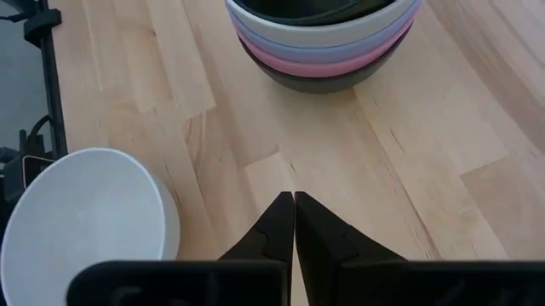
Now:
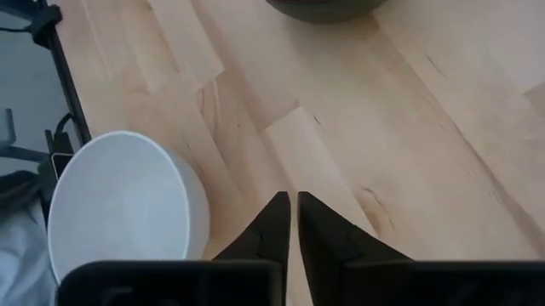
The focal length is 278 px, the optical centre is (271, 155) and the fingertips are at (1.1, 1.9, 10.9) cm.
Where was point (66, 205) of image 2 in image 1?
[32, 211]
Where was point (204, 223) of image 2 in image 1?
[175, 242]
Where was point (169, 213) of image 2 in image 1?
[138, 231]
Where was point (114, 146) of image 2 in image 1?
[96, 161]
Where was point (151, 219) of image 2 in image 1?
[117, 235]
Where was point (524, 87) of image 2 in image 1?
[462, 169]
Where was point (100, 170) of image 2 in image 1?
[76, 181]
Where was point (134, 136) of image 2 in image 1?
[118, 154]
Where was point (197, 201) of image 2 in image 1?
[172, 221]
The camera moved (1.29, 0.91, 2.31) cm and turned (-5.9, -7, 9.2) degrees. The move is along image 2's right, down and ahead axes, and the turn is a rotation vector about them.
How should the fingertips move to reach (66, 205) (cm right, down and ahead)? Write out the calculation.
Match in image 1: (32, 211)
Lens distortion: small
Corrected for the turn = (32, 211) rotated by (5.9, 7, -9.2) degrees = (98, 209)
Shift in x = 98 - 66 = 32 px
Pixels from centre = 98 - 271 = -173 px
Depth = (focal length · move right - pixels from centre · move ahead) / shift = (278 · 1.29 - (-173) · 2.31) / 32 = (358.62 - (-399.63)) / 32 = 758.25 / 32 = 23.7 cm
Right of the camera ≈ -17.7 cm
Down from the camera ≈ 4.3 cm
Offset = (right, down, depth) - fingertips = (-17.7, 4.3, 23.7) - (1.1, 1.9, 10.9) = (-18.8, 2.4, 12.8) cm
Between the fingers? no
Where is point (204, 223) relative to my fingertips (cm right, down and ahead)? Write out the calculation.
Match in image 1: (175, 242)
Lens distortion: small
Corrected for the turn = (175, 242) rotated by (5.9, 7, -9.2) degrees = (225, 220)
Shift in x = 225 - 204 = 21 px
Pixels from centre = 225 - 271 = -46 px
Depth = (focal length · move right - pixels from centre · move ahead) / shift = (278 · 1.29 - (-46) · 2.31) / 21 = (358.62 - (-106.26)) / 21 = 464.88 / 21 = 22.1 cm
Right of the camera = (x - centre x) · depth / focal length = (204 - 271) · 22.1 / 278 = -5.3 cm
Down from the camera = (y - centre y) · depth / focal length = (223 - 155) · 22.1 / 278 = 5.4 cm
Offset = (right, down, depth) - fingertips = (-5.3, 5.4, 22.1) - (1.1, 1.9, 10.9) = (-6.4, 3.5, 11.2) cm
Between the fingers? no
